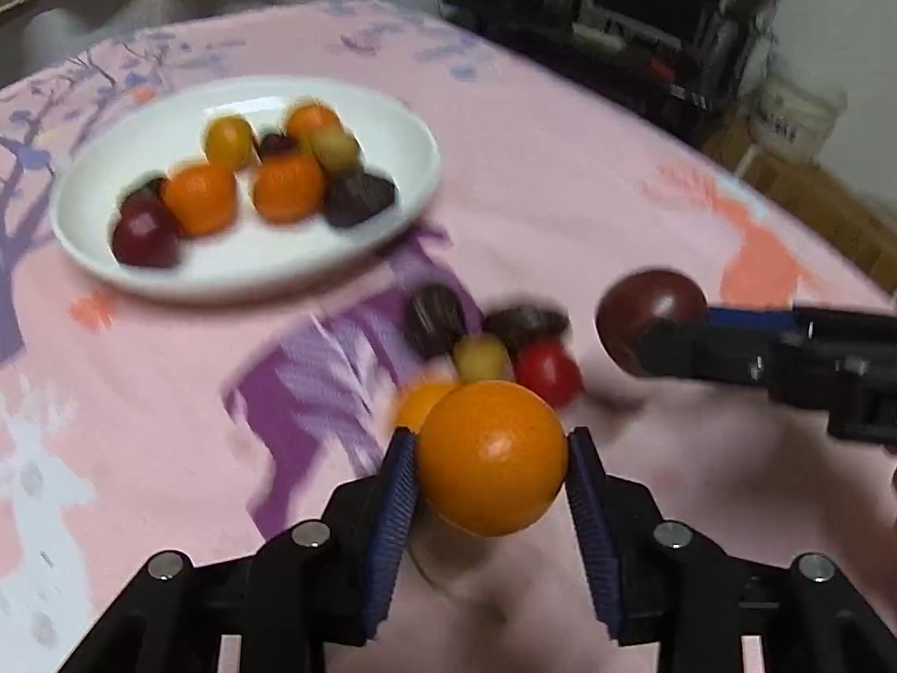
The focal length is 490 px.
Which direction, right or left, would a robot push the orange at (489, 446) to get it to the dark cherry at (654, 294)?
right

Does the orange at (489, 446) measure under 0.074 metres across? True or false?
True.

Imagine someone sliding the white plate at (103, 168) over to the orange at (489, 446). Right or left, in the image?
right

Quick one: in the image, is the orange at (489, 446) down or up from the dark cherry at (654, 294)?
down

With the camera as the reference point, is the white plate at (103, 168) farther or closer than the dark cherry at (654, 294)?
farther

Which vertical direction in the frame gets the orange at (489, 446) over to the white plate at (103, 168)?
up

